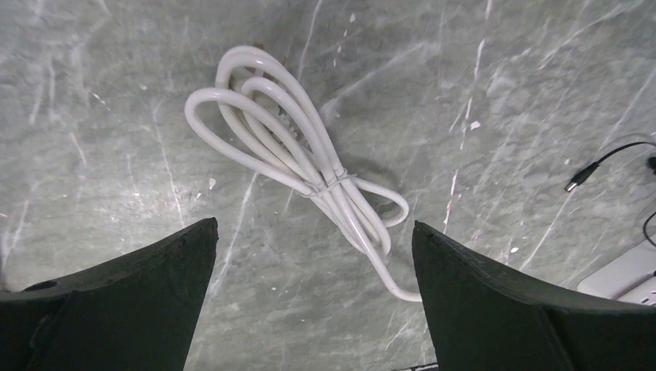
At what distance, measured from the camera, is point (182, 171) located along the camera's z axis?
0.223 meters

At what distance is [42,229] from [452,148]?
0.296 meters

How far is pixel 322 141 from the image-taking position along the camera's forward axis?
0.196m

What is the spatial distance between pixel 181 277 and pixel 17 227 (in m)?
0.177

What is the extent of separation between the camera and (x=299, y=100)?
0.605 feet

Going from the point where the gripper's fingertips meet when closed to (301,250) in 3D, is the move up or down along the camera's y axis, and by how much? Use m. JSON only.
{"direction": "down", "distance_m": 0.032}

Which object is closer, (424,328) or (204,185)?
(204,185)

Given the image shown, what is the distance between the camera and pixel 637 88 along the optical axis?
0.293 m

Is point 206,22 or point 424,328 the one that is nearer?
point 206,22

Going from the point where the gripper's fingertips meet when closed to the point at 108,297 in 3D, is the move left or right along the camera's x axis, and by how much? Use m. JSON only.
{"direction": "left", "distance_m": 0.043}

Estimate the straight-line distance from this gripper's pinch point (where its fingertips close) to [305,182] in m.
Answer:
0.071

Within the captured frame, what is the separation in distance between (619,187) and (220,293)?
39.2cm

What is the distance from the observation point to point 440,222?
29.1 cm

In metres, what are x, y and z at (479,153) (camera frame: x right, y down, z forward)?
(0.126, -0.028, 0.276)

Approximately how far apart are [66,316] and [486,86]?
278 mm

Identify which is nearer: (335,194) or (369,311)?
(335,194)

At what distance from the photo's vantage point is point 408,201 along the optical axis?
275 mm

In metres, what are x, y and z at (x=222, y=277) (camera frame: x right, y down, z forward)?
(-0.081, 0.069, 0.257)

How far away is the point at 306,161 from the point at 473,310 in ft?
0.446

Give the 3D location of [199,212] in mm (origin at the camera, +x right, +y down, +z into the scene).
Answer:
(-90, 17, 235)

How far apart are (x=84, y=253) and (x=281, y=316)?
154 millimetres

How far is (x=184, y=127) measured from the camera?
0.700 feet

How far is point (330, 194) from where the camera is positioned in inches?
8.46

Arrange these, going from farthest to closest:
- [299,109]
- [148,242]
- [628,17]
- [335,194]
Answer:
[628,17]
[148,242]
[335,194]
[299,109]

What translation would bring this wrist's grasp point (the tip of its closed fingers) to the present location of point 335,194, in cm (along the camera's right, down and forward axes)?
(1.1, -1.3, 6.3)

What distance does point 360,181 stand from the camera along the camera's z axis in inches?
9.30

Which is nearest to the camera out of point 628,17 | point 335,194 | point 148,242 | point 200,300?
point 200,300
